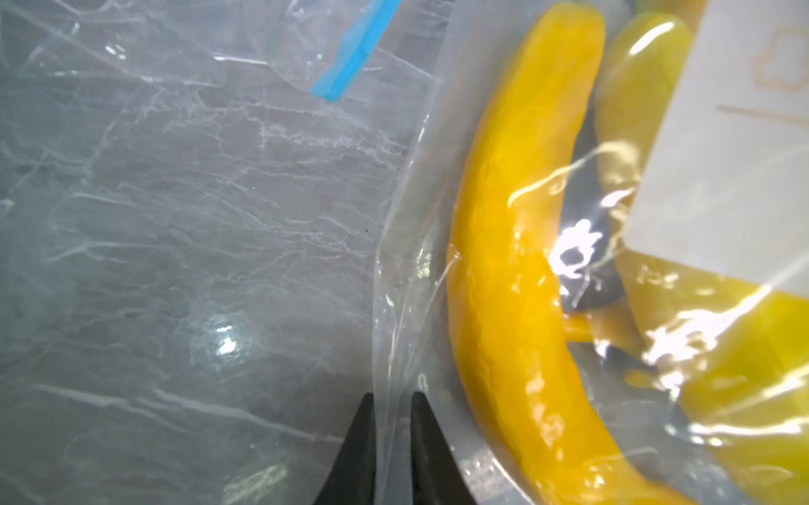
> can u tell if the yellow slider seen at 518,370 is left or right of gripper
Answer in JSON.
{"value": "right"}
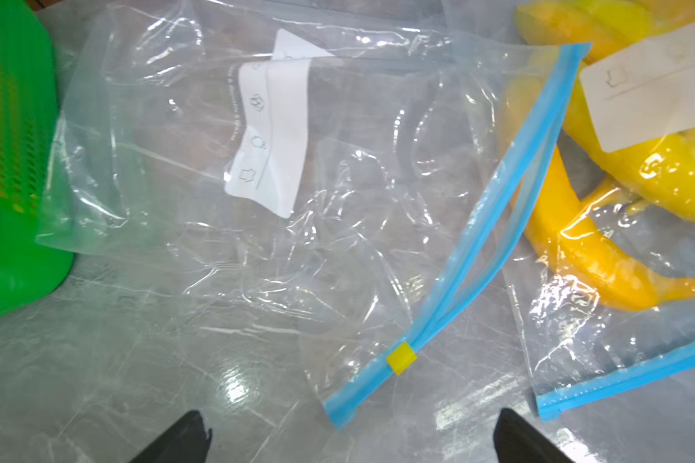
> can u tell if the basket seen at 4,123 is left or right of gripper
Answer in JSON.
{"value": "left"}
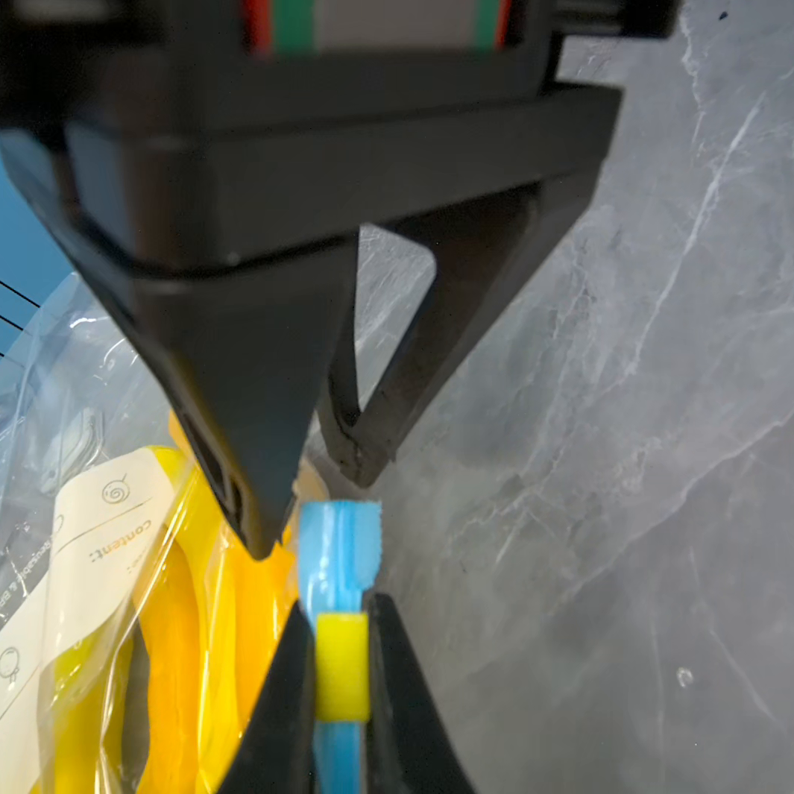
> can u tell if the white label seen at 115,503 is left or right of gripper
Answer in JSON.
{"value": "left"}
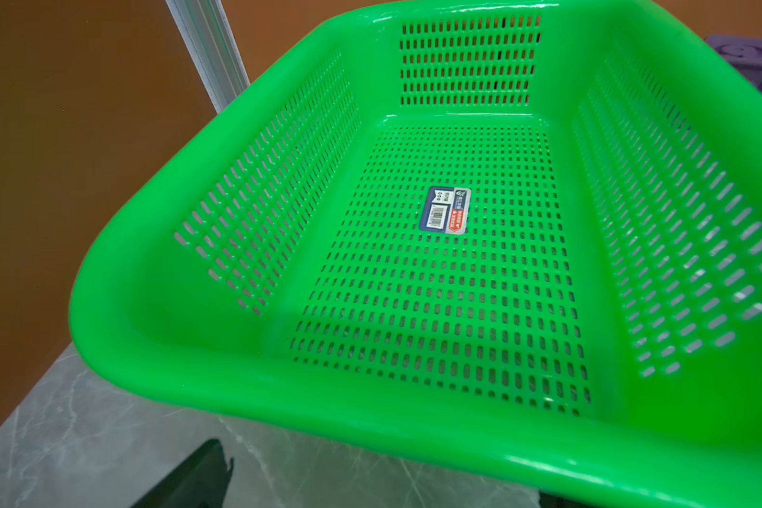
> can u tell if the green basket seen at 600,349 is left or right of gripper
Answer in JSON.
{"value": "right"}
